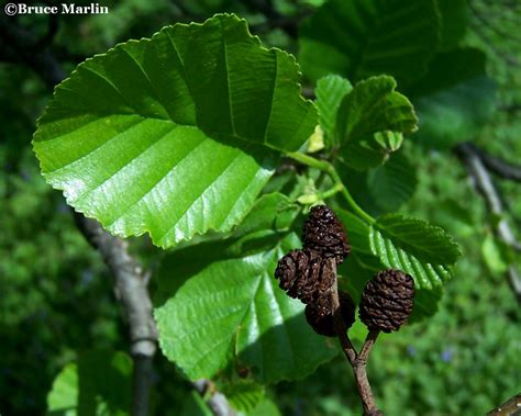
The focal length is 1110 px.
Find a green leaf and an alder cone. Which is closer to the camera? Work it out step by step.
Green leaf: at (174, 131), depth ≈ 31.8 cm
Alder cone: at (387, 301), depth ≈ 24.9 cm
Compare the depths: 24.9 < 31.8
Closer: alder cone
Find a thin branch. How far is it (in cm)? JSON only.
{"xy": [368, 345], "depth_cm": 24.3}
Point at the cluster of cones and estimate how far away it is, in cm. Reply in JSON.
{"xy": [322, 277], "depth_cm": 25.6}
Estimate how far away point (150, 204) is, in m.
0.310
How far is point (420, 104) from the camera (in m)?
0.465
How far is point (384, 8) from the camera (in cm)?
39.2
